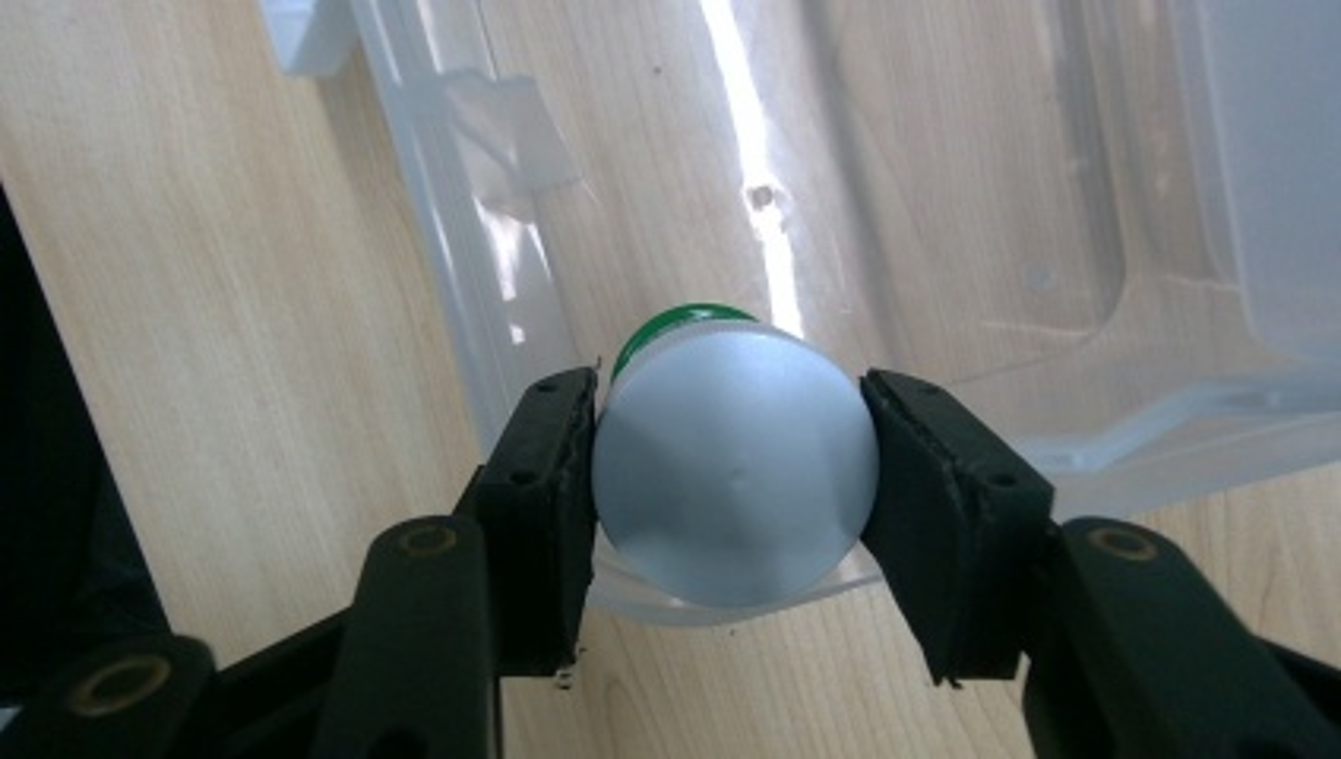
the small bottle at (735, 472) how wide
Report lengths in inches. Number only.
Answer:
1.5
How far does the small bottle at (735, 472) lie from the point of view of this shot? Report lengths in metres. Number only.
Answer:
0.089
